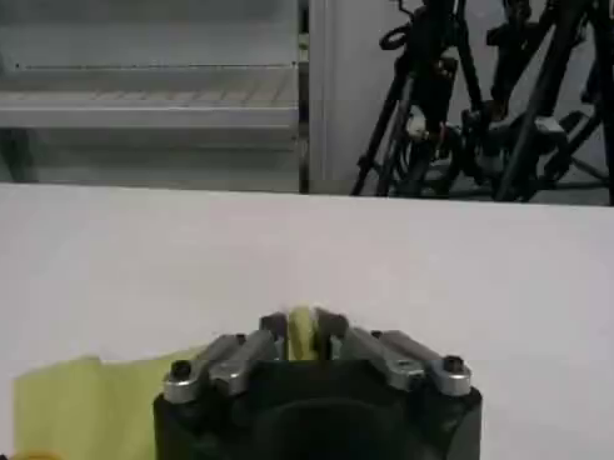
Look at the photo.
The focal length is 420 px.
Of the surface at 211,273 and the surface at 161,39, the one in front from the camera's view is the surface at 211,273.
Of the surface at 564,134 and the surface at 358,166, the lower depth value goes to the surface at 564,134.
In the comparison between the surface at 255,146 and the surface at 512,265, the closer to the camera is the surface at 512,265.
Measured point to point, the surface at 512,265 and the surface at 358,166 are 1.045 m apart.
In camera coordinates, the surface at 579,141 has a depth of 1.101 m.
